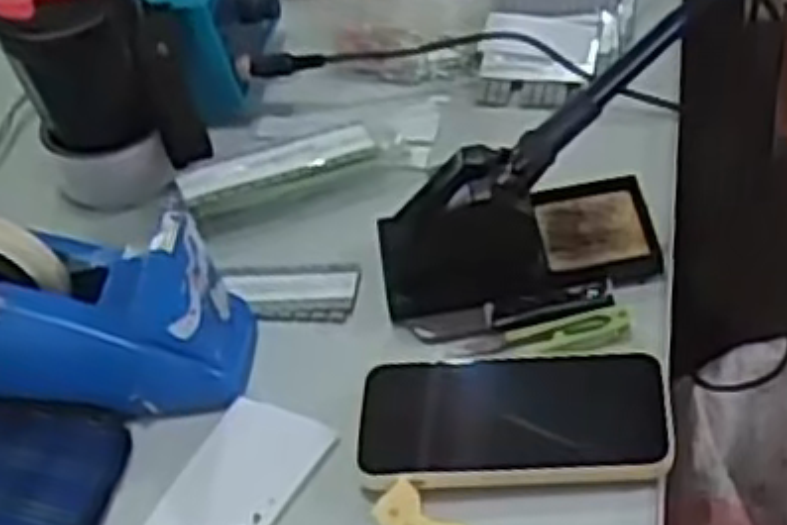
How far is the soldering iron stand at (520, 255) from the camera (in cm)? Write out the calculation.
Edges: (379, 246), (660, 248)
Real span ≈ 16.0 cm
Span in pixels = √((660 − 379)² + (248 − 246)²) = 281 px
Focal length ≈ 1230 px
Depth = focal length × real span / span in pixels = 1230 × 16.0 / 281 = 70.0 cm
